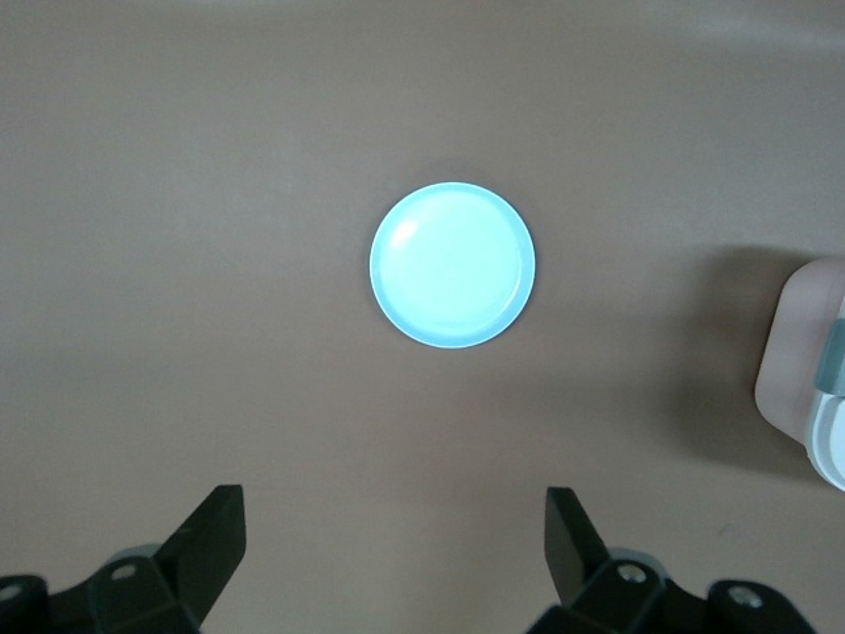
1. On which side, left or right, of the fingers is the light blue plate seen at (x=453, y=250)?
right
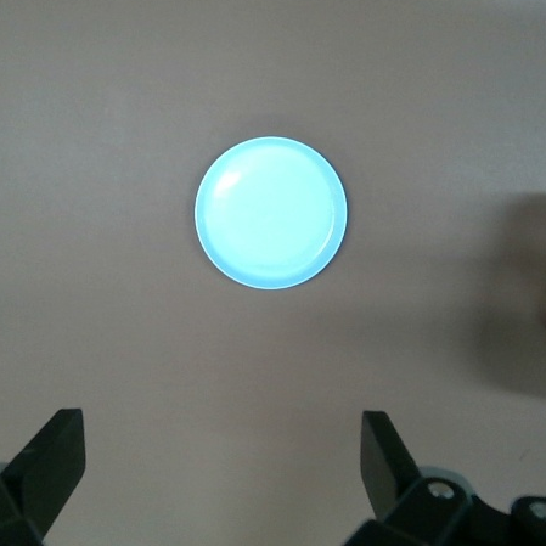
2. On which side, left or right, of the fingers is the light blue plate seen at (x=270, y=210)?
right
